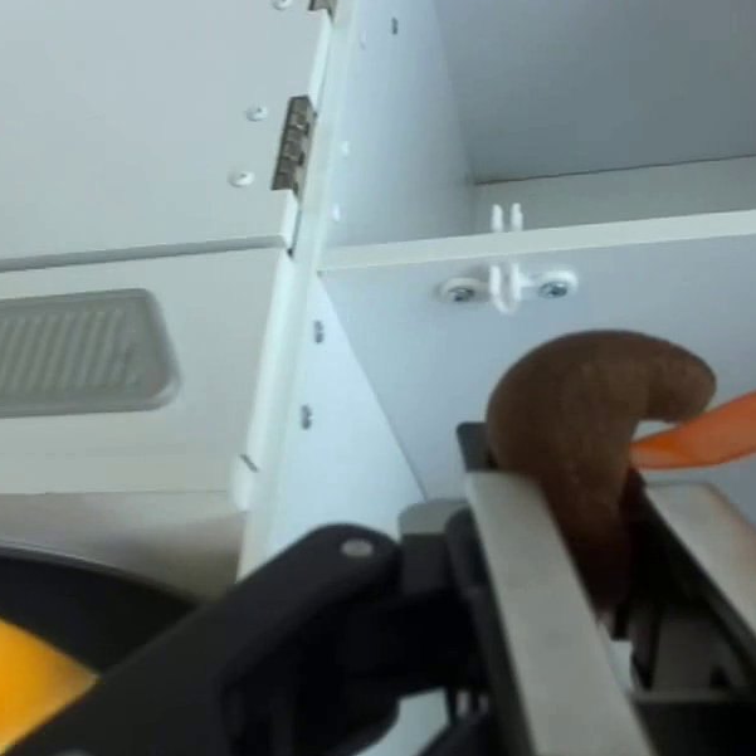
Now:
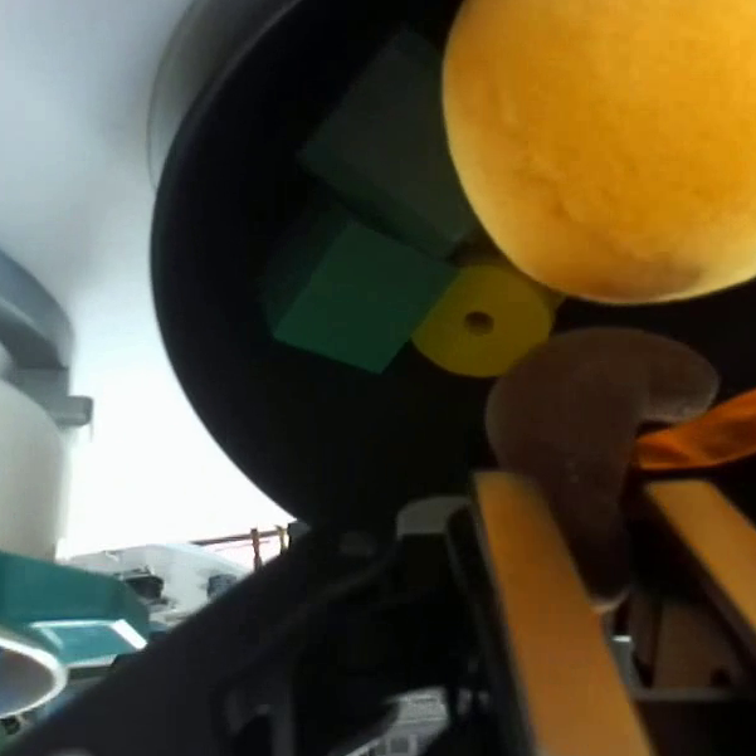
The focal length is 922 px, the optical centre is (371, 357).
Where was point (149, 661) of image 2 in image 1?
on the gripper
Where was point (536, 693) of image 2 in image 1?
on the gripper
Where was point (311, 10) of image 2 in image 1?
out of view
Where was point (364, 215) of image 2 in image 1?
out of view
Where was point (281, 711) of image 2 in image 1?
on the gripper
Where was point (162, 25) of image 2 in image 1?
out of view
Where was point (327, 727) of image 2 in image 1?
on the gripper
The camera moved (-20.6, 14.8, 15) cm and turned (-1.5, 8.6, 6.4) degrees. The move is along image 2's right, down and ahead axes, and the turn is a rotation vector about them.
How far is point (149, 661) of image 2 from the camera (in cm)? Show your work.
Same point in image 1: it moves with the camera, so can't triangulate
Estimated depth ~ 9.3 cm
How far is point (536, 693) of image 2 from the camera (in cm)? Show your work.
Same point in image 1: it moves with the camera, so can't triangulate
Estimated depth ~ 8.2 cm
